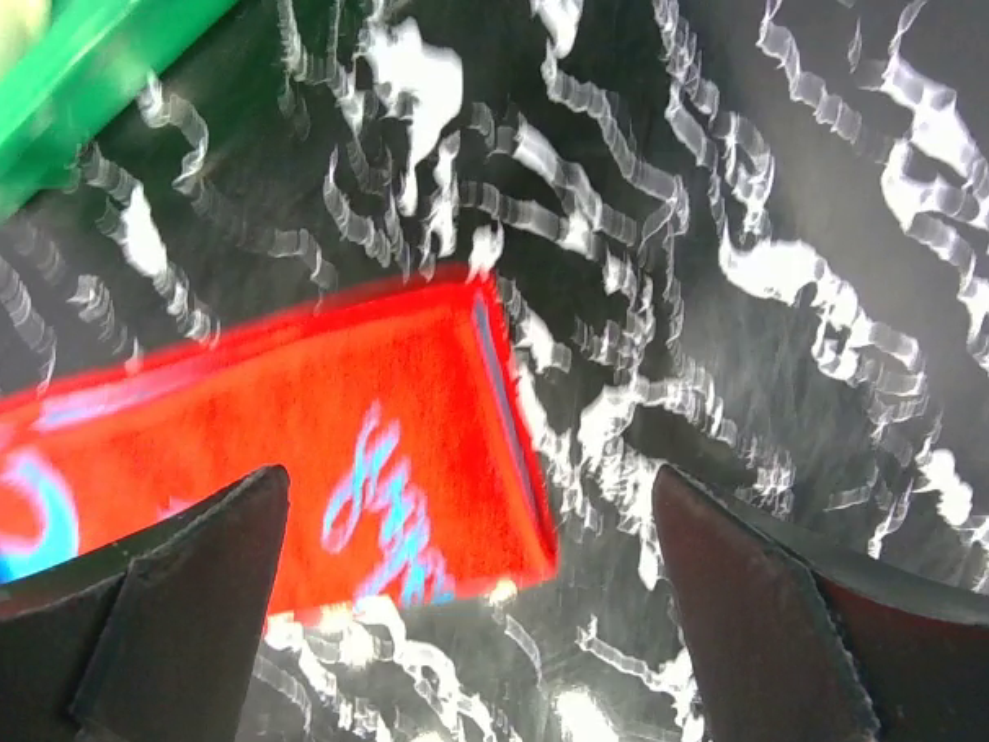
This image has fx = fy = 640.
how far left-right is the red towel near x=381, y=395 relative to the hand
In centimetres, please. 3.5 centimetres left
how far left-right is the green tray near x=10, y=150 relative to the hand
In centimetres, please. 13.1 centimetres left
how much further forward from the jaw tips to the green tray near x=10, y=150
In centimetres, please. around 9.0 centimetres
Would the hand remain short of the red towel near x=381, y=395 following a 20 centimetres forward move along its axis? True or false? false
